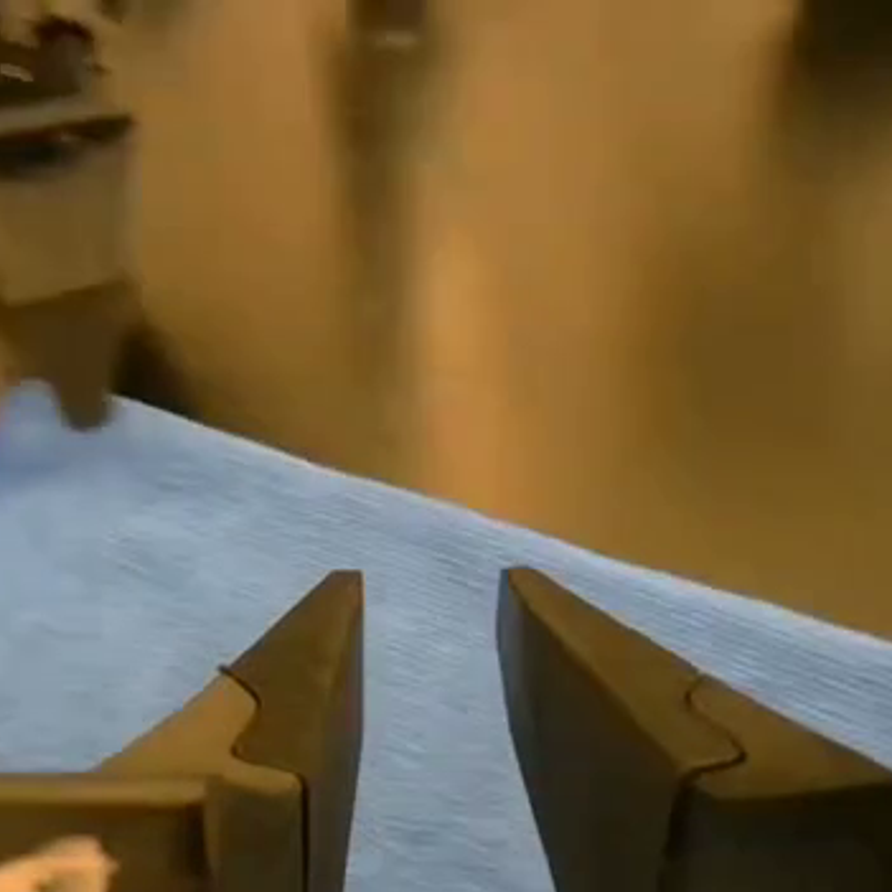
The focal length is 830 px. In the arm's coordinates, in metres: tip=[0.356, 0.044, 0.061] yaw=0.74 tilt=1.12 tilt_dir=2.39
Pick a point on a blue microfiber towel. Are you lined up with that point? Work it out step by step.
Blue microfiber towel: at (138, 534)
Going straight down, the gripper lands at: (458, 803)
Offset right in the picture ~ -0.076 m
Offset up in the picture ~ 0.071 m
Picture right, in the arm's axes = (cos(yaw), sin(yaw)) = (cos(0.74), sin(0.74)) = (0.738, 0.674)
Picture up, in the arm's axes = (-sin(yaw), cos(yaw)) = (-0.674, 0.738)
Move = offset right * picture right + offset up * picture up = -0.076 * (0.738, 0.674) + 0.071 * (-0.674, 0.738) = (-0.104, 0.001) m
Goal = tip + move = (0.356, 0.044) + (-0.104, 0.001) = (0.252, 0.045) m
Length of the move = sqrt((-0.104)**2 + 0.001**2) = 0.104 m
Lined up (within 0.02 m)? 0.104 >= 0.02, so no
